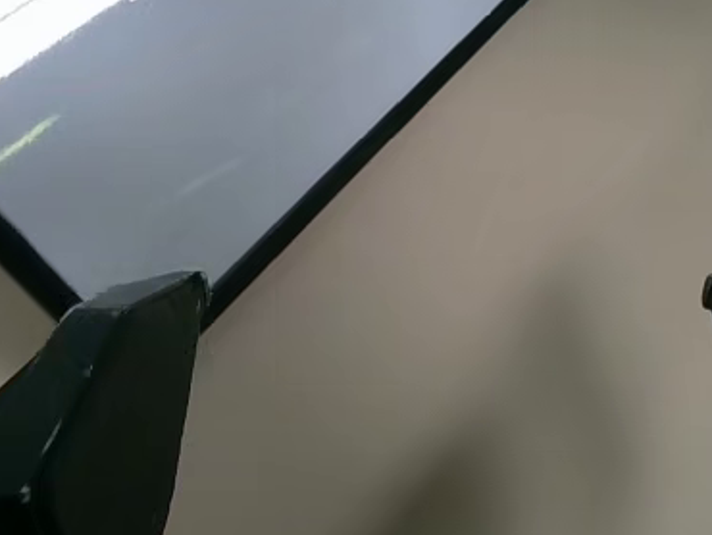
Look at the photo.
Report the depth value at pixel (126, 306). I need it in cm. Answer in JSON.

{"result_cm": 7.9}

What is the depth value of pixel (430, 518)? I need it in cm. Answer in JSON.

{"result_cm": 12.5}

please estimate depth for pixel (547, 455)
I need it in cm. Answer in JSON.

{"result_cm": 13.1}

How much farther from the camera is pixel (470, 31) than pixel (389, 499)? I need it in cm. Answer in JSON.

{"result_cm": 6.6}

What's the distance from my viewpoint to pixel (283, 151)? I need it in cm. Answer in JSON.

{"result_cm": 15.9}

